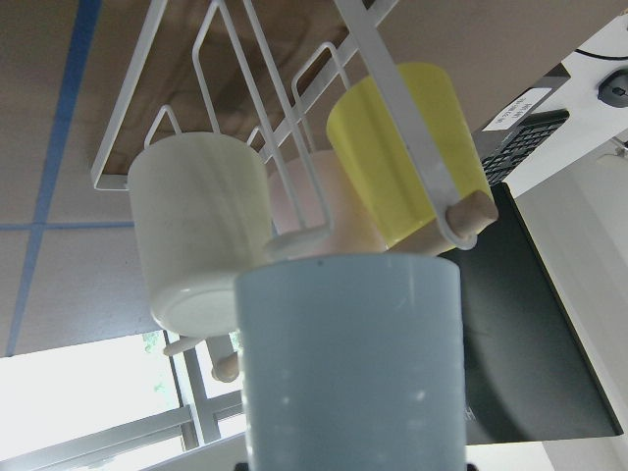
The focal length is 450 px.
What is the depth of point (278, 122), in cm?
36.8
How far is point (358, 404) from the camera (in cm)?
11.1
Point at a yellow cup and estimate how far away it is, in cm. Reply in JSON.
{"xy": [363, 134], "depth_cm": 23.0}
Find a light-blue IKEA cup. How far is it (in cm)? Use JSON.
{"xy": [351, 338], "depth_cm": 11.3}
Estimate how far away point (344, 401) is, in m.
0.111
